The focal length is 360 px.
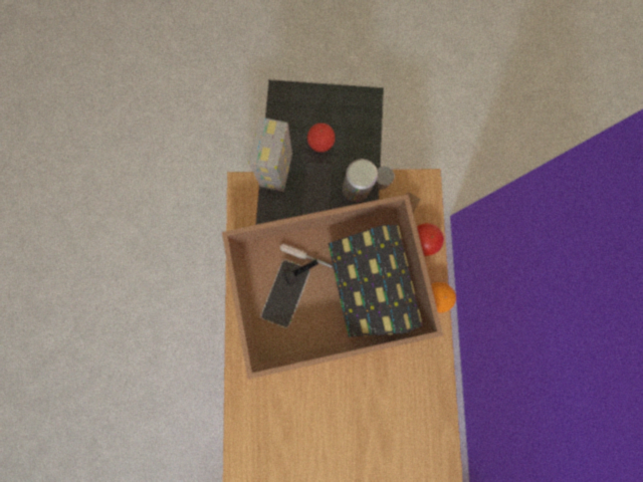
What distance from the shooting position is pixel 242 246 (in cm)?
85.9

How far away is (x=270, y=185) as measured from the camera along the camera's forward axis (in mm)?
849

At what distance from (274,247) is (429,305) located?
1.228 feet

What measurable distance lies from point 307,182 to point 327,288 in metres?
0.26

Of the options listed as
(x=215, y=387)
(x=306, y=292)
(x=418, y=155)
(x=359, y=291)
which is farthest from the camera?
(x=418, y=155)

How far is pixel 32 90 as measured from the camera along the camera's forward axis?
5.186ft

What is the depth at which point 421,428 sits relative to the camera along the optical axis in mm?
814

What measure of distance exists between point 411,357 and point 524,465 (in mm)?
551

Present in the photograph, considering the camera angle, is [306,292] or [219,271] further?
[219,271]

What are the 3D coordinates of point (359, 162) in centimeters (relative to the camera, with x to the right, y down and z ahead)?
(8.1, -16.9, 77.0)

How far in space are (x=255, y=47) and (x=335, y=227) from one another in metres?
1.18

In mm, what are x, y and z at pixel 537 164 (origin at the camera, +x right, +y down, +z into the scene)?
(948, -338, 1582)

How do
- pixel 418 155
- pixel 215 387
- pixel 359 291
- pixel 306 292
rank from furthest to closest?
1. pixel 418 155
2. pixel 215 387
3. pixel 306 292
4. pixel 359 291

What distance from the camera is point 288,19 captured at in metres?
1.65

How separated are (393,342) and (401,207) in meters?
0.29

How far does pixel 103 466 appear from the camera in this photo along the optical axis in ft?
4.52

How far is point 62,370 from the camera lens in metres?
1.42

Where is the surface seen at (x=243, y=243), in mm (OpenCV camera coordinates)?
(-186, 6, 860)

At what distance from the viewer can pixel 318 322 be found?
838 millimetres

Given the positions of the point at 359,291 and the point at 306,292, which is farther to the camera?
the point at 306,292

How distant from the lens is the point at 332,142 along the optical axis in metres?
0.86

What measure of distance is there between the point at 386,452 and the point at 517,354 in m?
0.51
